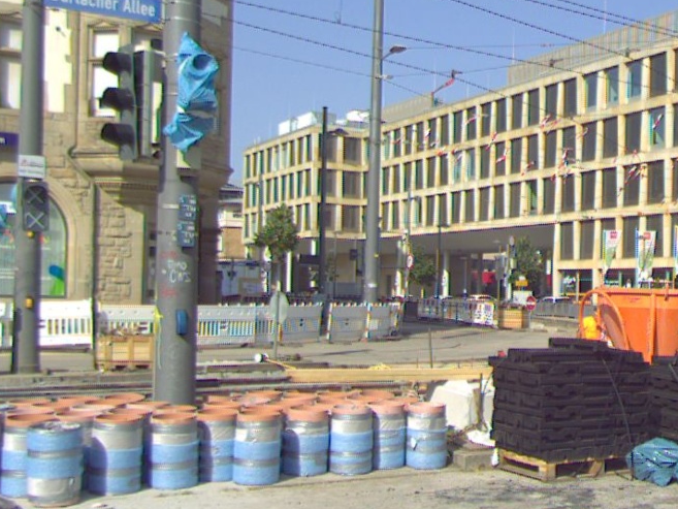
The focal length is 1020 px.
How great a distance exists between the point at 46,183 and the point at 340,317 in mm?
8599

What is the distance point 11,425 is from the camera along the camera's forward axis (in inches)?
289

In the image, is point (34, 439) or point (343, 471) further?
point (343, 471)

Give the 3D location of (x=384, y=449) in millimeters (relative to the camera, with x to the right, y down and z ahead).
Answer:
(386, 1527, 8352)

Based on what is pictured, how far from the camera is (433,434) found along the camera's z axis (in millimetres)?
8526

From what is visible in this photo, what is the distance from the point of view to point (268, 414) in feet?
26.9

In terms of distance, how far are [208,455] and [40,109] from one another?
68.2 ft

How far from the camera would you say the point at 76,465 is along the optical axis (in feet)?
24.9

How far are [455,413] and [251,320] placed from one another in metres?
18.7

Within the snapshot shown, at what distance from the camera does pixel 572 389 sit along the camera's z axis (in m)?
8.05

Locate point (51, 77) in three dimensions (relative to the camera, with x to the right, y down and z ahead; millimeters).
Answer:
(-6824, -4132, 27314)

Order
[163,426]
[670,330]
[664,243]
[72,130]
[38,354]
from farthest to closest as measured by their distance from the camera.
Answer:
[664,243] → [72,130] → [38,354] → [670,330] → [163,426]

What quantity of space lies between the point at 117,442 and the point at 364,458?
1904 mm

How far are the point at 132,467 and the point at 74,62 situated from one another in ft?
68.9

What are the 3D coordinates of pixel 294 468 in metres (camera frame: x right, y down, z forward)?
(-0.31, 1.59, 8.03)

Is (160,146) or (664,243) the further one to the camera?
(664,243)

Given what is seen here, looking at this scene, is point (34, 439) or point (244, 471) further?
point (244, 471)

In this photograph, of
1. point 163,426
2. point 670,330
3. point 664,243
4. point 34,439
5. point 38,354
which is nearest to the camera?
point 34,439

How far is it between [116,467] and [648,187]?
223 ft

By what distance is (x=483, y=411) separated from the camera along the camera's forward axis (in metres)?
9.52

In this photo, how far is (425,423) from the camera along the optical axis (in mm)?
8353

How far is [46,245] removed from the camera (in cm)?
2792

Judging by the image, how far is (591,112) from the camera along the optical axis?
7710 cm
